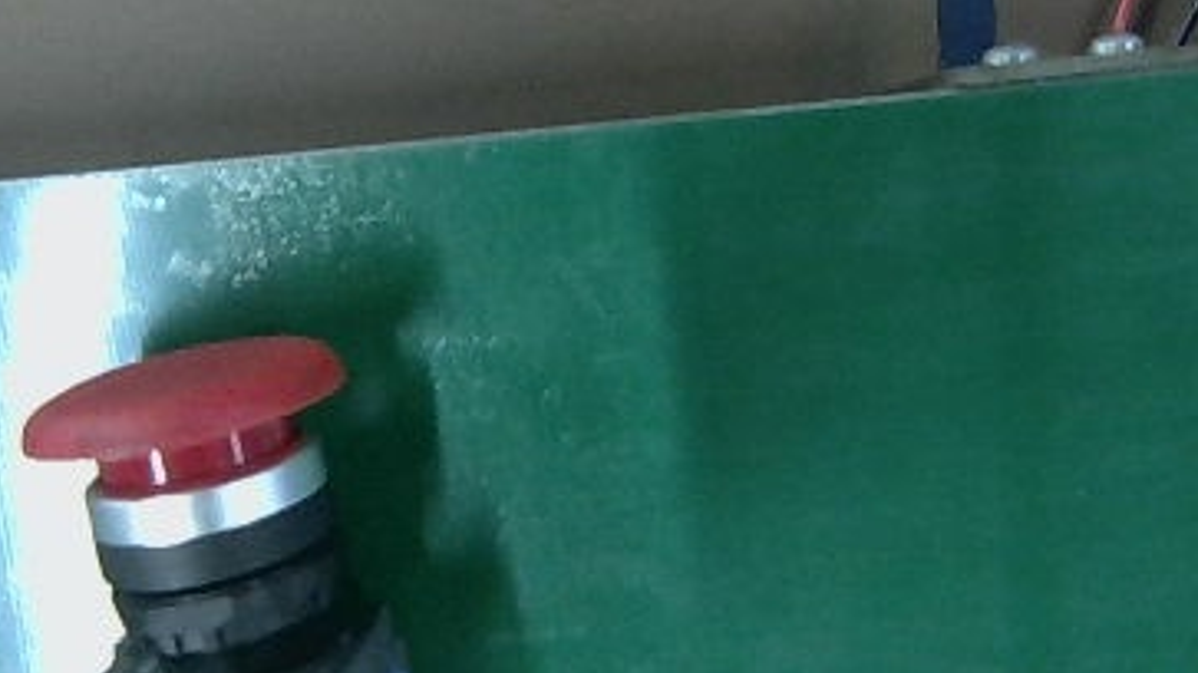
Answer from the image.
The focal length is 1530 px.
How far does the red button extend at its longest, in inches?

1.5

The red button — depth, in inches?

7.4

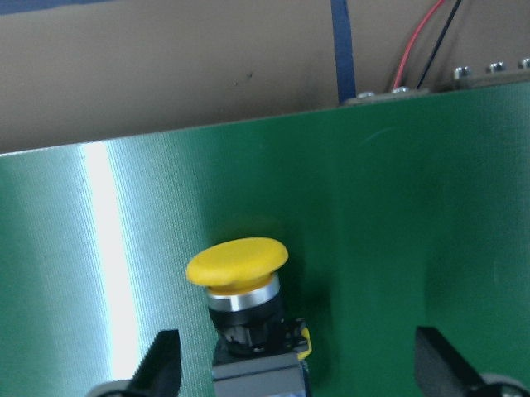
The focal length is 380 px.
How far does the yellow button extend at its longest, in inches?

1.6

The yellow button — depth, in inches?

5.6

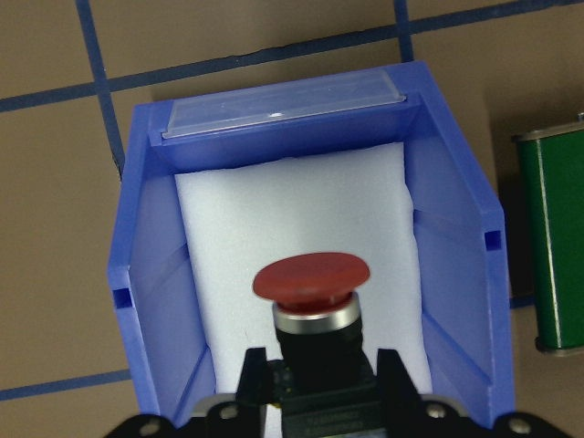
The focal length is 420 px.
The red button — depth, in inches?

5.9

